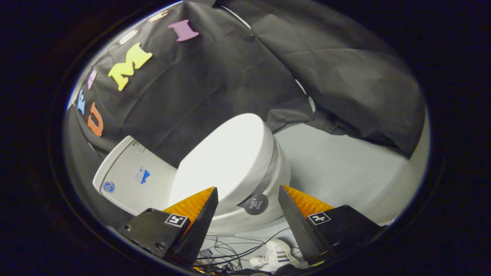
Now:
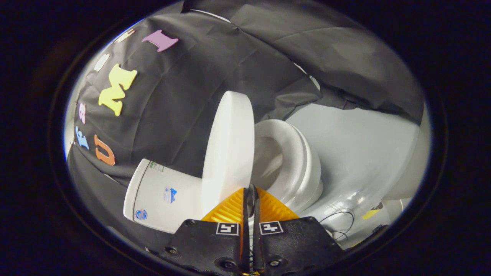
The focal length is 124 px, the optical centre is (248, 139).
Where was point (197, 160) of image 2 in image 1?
[178, 150]
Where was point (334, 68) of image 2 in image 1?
[332, 92]
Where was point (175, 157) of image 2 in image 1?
[159, 144]
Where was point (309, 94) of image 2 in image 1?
[303, 114]
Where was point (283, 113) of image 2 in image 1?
[272, 127]
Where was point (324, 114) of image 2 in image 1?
[311, 135]
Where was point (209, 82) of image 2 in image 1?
[212, 81]
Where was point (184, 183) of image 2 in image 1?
[160, 169]
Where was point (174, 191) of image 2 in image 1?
[147, 174]
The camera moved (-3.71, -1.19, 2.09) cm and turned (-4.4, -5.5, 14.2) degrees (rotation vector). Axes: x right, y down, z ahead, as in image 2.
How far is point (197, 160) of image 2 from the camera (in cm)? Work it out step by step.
Same point in image 1: (178, 150)
Lens distortion: too large to triangulate
Estimated depth ~ 106.4 cm
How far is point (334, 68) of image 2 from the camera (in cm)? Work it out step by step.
Same point in image 1: (332, 92)
Lens distortion: too large to triangulate
Estimated depth ~ 38.4 cm
